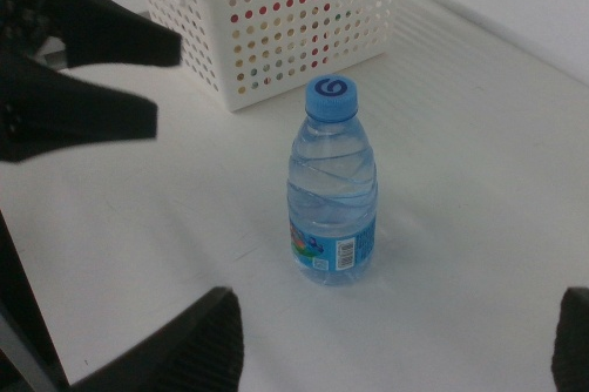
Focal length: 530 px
I need to center on the bottle at pixel (331,162). Shift left or right? Answer: Left
How far to go forward till I'm level with the bottle at pixel (331,162)? A rough figure will do. Answer: 0.21 metres
